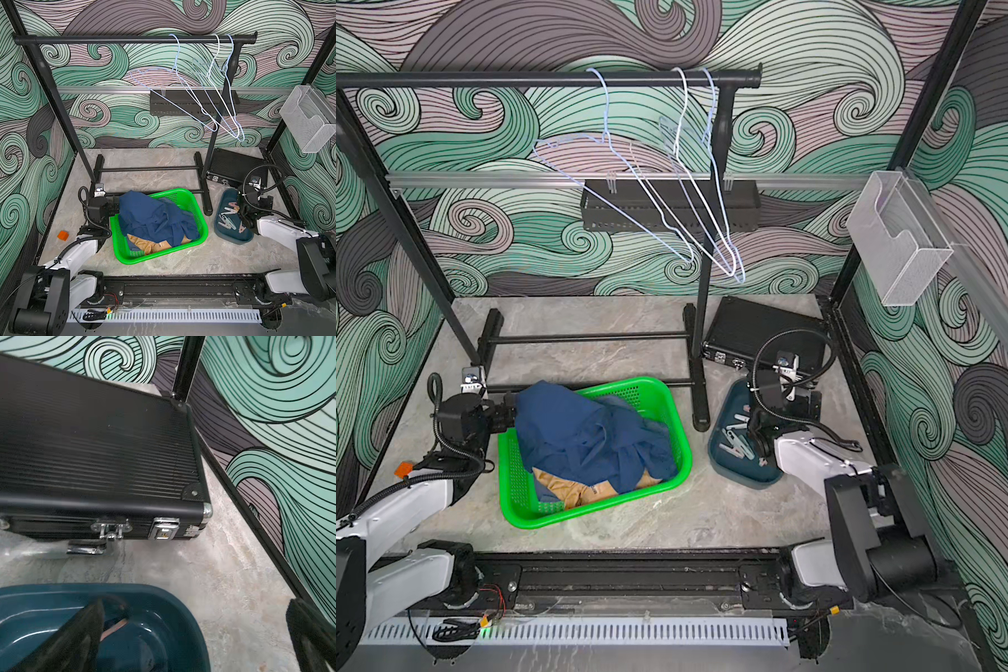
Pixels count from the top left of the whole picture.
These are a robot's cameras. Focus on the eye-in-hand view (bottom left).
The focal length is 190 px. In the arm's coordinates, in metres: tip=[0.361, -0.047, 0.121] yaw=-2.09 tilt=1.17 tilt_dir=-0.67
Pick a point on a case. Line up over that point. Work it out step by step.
Case: pixel (49, 438)
Going straight down, the gripper lands at: (152, 635)
Gap right in the image: about -0.136 m
Gap up in the image: about 0.143 m
Image right, in the arm's axes = (cos(yaw), sin(yaw)) = (cos(-2.09), sin(-2.09)) = (-0.496, -0.868)
Image up, in the arm's axes = (-sin(yaw), cos(yaw)) = (0.868, -0.496)
Move = gap right * image right + gap up * image up = -0.136 * (-0.496, -0.868) + 0.143 * (0.868, -0.496) = (0.192, 0.047) m
New position = tip + move = (0.361, -0.047) + (0.192, 0.047) = (0.553, 0.000) m
Distance to move = sqrt(0.192^2 + 0.047^2) = 0.198 m
Already lined up (within 0.02 m)? 0.198 >= 0.02, so no
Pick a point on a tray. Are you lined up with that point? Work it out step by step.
Tray: pixel (5, 612)
Going straight down, the gripper lands at: (152, 635)
Gap right in the image: about -0.111 m
Gap up in the image: about 0.005 m
Image right, in the arm's axes = (cos(yaw), sin(yaw)) = (cos(-2.09), sin(-2.09)) = (-0.496, -0.868)
Image up, in the arm's axes = (-sin(yaw), cos(yaw)) = (0.868, -0.496)
Move = gap right * image right + gap up * image up = -0.111 * (-0.496, -0.868) + 0.005 * (0.868, -0.496) = (0.059, 0.094) m
New position = tip + move = (0.361, -0.047) + (0.059, 0.094) = (0.420, 0.047) m
Distance to move = sqrt(0.059^2 + 0.094^2) = 0.111 m
Lined up (within 0.02 m)? 0.111 >= 0.02, so no
